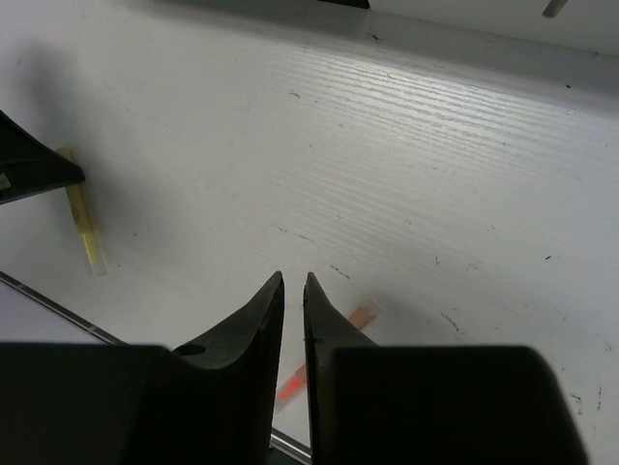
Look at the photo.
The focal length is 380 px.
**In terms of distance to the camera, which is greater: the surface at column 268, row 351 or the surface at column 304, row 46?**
the surface at column 304, row 46

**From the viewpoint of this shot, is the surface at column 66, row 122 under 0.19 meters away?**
no

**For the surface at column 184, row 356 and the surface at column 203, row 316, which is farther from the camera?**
the surface at column 203, row 316

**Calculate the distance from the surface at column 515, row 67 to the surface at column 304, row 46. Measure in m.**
0.131 meters

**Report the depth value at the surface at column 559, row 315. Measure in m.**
0.227 meters

